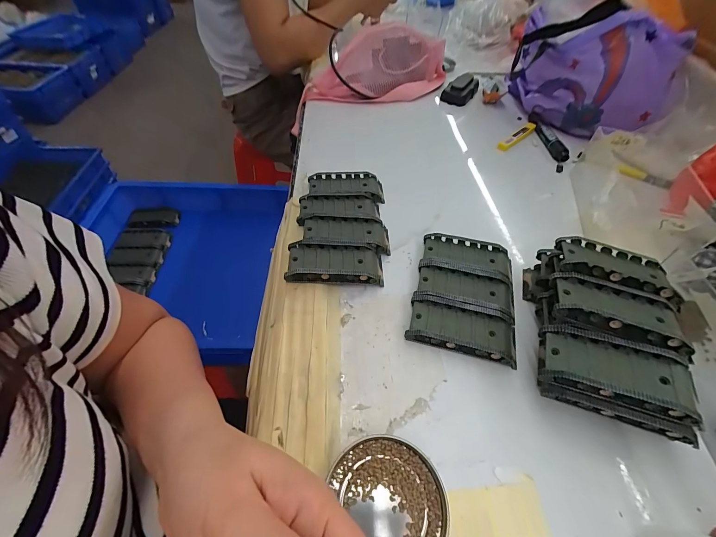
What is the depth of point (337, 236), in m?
0.348
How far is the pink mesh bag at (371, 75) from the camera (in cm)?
58.8
